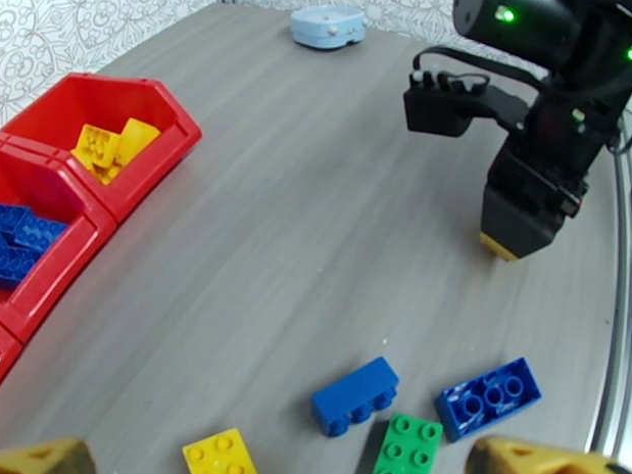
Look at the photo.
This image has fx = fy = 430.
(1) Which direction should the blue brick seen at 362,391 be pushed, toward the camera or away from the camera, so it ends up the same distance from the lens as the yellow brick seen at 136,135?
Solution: away from the camera
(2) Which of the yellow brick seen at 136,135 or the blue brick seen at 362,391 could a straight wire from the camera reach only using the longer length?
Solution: the yellow brick
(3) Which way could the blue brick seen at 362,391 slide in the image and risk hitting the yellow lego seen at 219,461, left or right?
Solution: left
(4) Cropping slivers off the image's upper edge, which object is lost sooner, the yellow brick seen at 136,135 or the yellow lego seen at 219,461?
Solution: the yellow brick
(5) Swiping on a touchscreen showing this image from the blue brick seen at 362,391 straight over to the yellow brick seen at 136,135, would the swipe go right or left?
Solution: left
